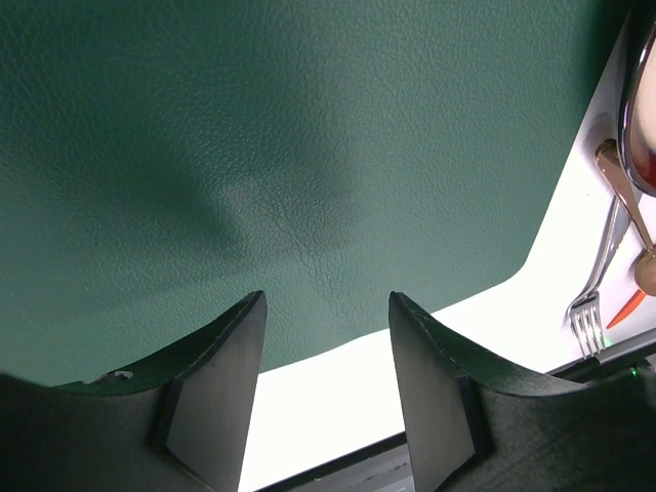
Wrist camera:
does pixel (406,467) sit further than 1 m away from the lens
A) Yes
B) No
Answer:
B)
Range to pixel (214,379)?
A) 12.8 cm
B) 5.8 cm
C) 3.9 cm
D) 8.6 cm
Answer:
D)
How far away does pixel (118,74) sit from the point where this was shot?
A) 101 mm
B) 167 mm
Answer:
A)
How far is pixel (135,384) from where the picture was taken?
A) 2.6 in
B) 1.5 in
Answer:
A)
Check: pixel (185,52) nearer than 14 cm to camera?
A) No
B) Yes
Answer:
B)
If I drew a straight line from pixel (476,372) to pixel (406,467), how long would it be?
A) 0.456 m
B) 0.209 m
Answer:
A)
